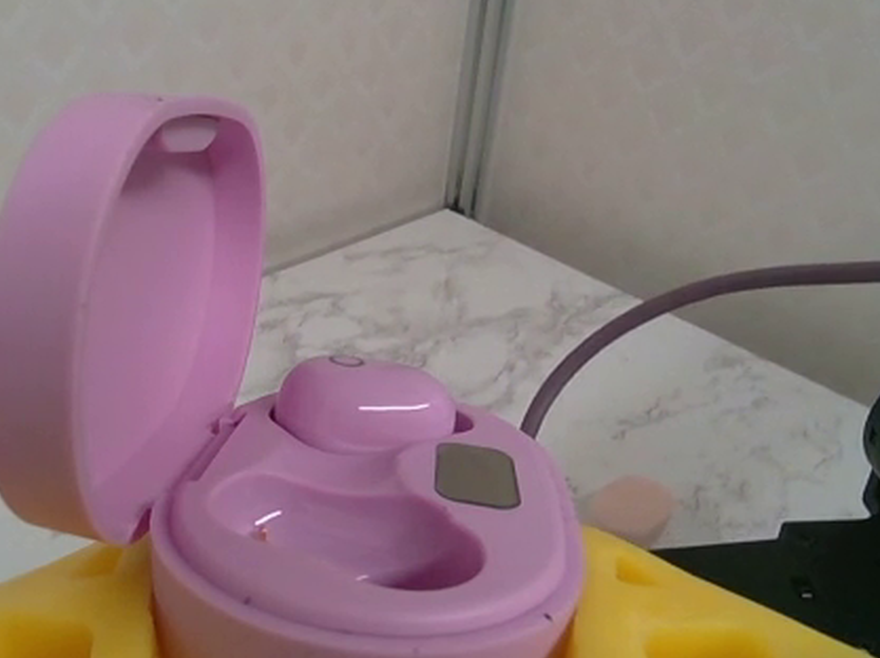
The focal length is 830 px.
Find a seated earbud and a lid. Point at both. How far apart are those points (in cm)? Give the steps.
Seated earbud: at (359, 403), depth ≈ 9.1 cm
Lid: at (110, 319), depth ≈ 8.2 cm
Offset across the image ≈ 2.7 cm
Depth offset = 9.1 − 8.2 = 0.9 cm
Straight-line distance = √(offset across the image² + depth offset²) = √(2.7² + 0.9²) = 2.8 cm
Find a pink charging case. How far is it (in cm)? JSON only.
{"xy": [359, 604], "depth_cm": 6.0}
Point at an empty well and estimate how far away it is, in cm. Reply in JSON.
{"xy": [330, 530], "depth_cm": 7.8}
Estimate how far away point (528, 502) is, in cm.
8.0
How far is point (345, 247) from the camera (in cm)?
83.3
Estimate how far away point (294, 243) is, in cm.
83.0
